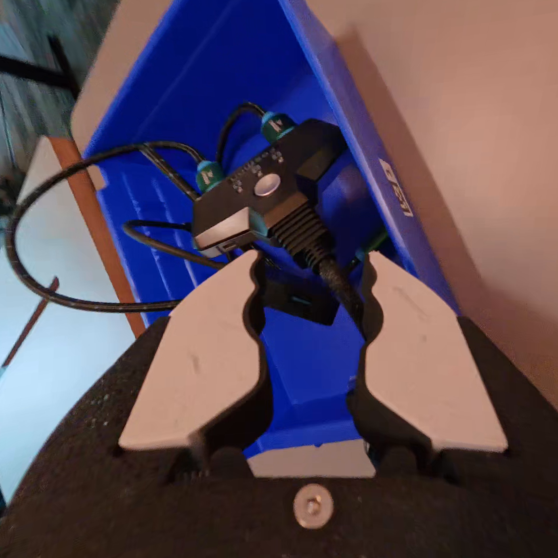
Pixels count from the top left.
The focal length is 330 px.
Which of the point at (230, 274) and the black HDMI switch seen at (264, 185) is the camera farther from? Reply in plain English. It would be the black HDMI switch seen at (264, 185).
From this vantage point, how far off is the blue bin seen at (197, 71) in cm? A rough figure will do. Reply in plain English. 24 cm from the camera.
How far does the blue bin seen at (197, 71) sit from the thick black ribbed plug seen at (302, 231) in cm? A rough figure will do. Reply in plain English. Close to 17 cm.
What's the front-to-back distance from the thick black ribbed plug seen at (302, 231) to the point at (356, 230), relative to the camera in cm? A rough figure will do. Reply in plain English. Approximately 8 cm.
From this vantage point, how far off is the point at (342, 128) in cm? A rough figure will do. Reply in plain English. That's 14 cm.
